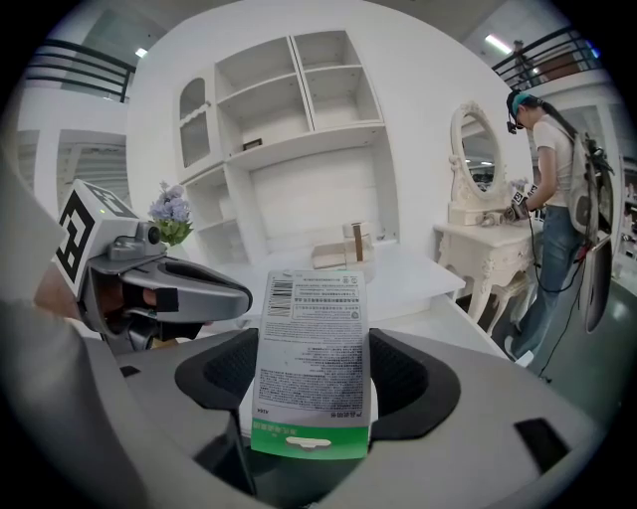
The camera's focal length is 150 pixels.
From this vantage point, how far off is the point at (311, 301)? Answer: I'd estimate 0.093 metres.
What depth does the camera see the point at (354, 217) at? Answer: I'd say 0.834 metres.
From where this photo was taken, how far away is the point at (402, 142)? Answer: Somewhere near 0.682 metres.
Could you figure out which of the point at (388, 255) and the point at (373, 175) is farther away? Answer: The point at (373, 175) sits farther back.
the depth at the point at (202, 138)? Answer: Its depth is about 0.510 metres.
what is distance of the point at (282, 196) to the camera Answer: The point at (282, 196) sits about 0.807 metres away.
